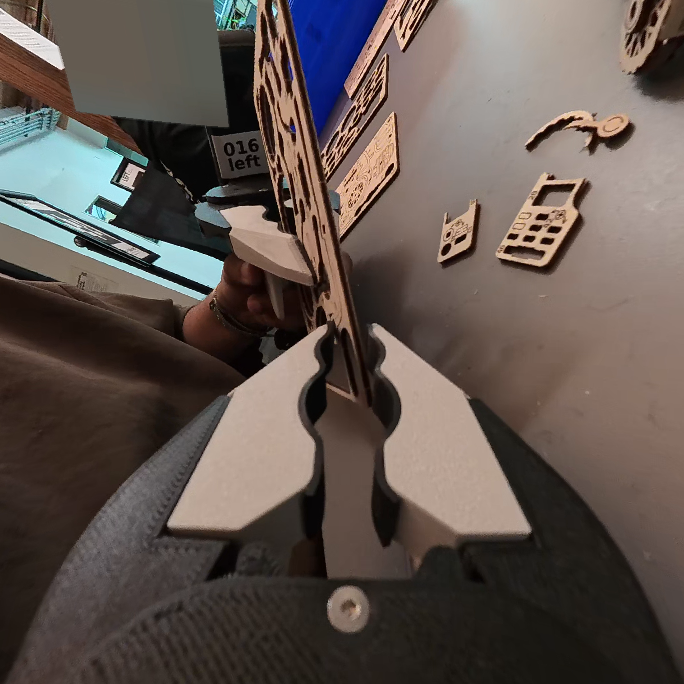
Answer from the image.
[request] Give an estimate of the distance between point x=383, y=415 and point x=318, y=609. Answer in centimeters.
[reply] Measured point to point, point x=383, y=415 and point x=318, y=609 are 6.3 cm apart.
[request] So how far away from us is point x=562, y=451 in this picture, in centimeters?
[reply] Measured from the camera, point x=562, y=451 is 10.7 cm away.
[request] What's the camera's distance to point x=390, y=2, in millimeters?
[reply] From the viewpoint of this photo, point x=390, y=2 is 474 mm away.
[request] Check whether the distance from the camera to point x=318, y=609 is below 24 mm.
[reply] no
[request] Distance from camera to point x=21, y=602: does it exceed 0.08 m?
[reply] yes
